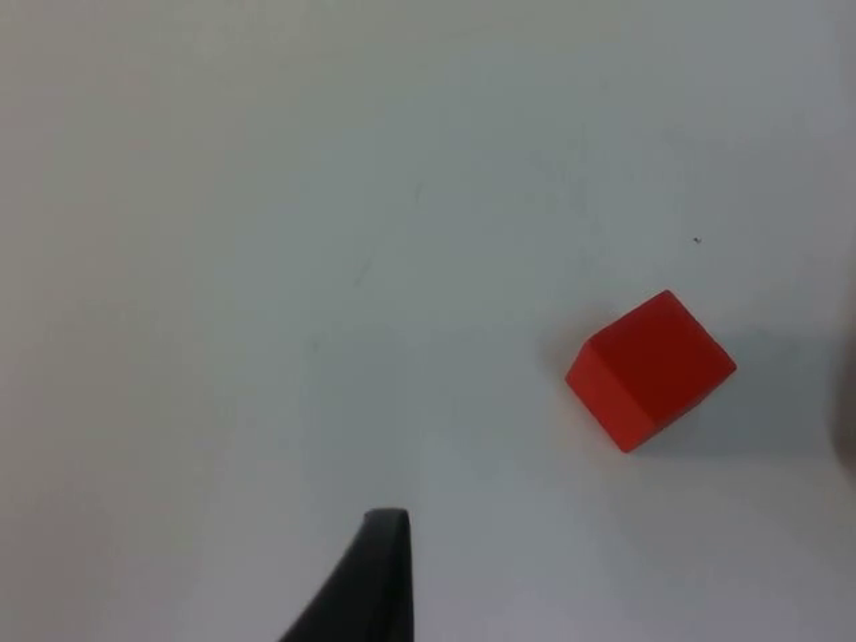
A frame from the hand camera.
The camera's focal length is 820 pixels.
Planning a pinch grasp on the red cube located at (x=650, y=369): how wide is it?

roughly 6.6 centimetres

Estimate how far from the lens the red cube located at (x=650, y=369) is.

roughly 36.3 centimetres

